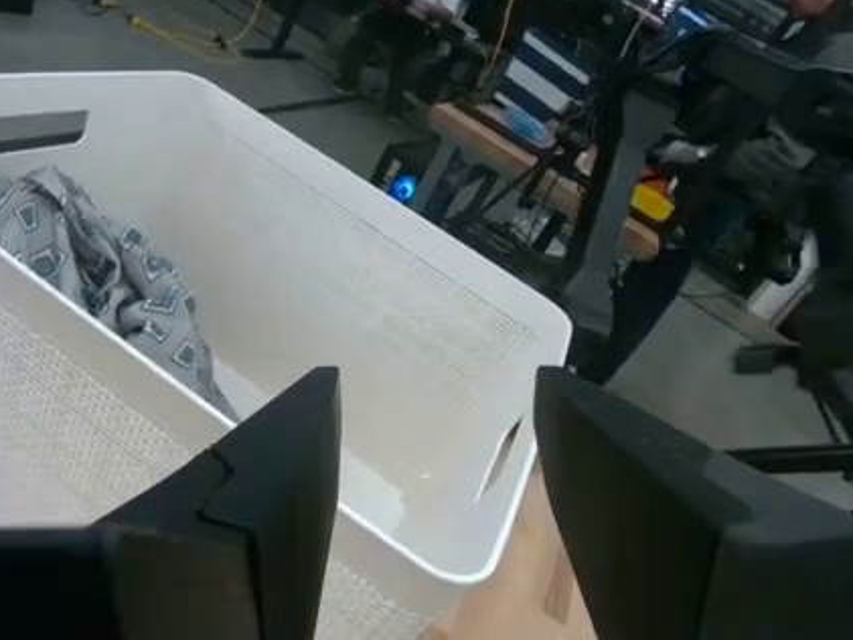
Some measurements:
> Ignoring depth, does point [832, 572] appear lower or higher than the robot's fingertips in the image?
lower
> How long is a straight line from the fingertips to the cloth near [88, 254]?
345 millimetres
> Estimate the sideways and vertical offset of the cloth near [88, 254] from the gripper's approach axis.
left: 192 millimetres and down: 64 millimetres
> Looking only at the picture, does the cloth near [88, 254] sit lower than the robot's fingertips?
no
